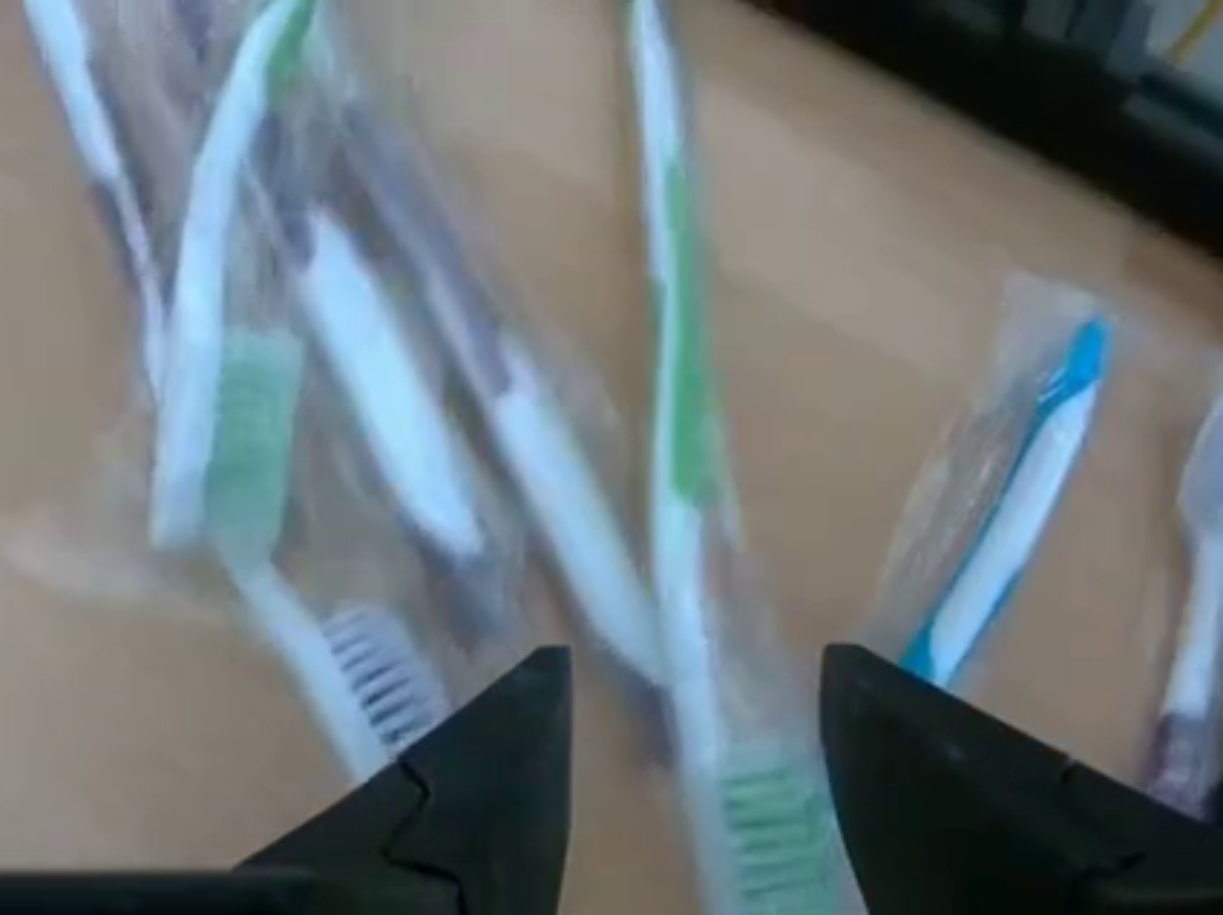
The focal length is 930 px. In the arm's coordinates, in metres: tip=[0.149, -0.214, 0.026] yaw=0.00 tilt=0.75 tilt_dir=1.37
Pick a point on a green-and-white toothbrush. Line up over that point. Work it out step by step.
Green-and-white toothbrush: at (680, 433)
Spot straight below the gripper: (632, 724)
Offset right in the picture ≈ 0.007 m
Offset up in the picture ≈ 0.047 m
Picture right, in the arm's axes = (cos(yaw), sin(yaw)) = (cos(0.00), sin(0.00)) = (1.000, 0.000)
Picture up, in the arm's axes = (-sin(yaw), cos(yaw)) = (0.000, 1.000)
Move = offset right × picture right + offset up × picture up = 0.007 × (1.000, 0.000) + 0.047 × (0.000, 1.000) = (0.007, 0.047) m
Goal = tip + move = (0.149, -0.214) + (0.007, 0.047) = (0.156, -0.167) m
Length of the move = √(0.007² + 0.047²) = 0.048 m
Lined up to begin with (within 0.02 m)? 0.048 ≥ 0.02, so no
